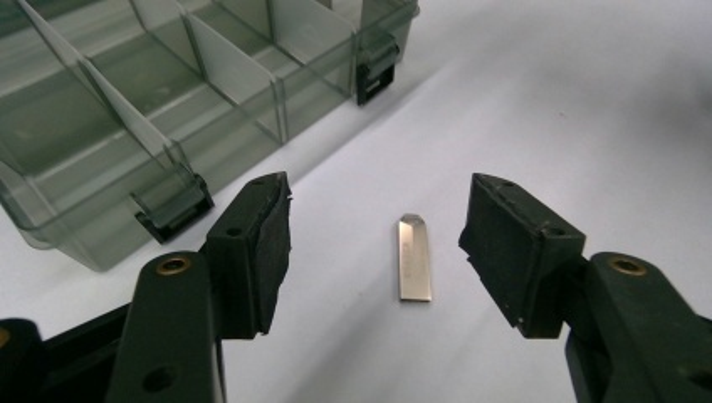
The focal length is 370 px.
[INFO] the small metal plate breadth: 0.5 inches
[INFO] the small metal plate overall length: 1.4 inches
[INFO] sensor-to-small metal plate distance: 6.1 inches
